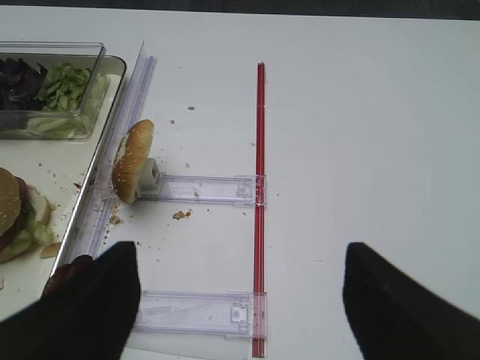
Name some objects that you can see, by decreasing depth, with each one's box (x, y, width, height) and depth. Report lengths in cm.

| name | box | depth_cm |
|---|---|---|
| purple lettuce | [0, 58, 48, 52] | 46.7 |
| clear plastic container | [0, 42, 109, 98] | 46.4 |
| white tray | [0, 56, 126, 264] | 42.4 |
| burger | [0, 167, 55, 96] | 36.0 |
| sesame bread bun | [0, 168, 22, 68] | 33.6 |
| red rod | [253, 63, 13, 295] | 31.5 |

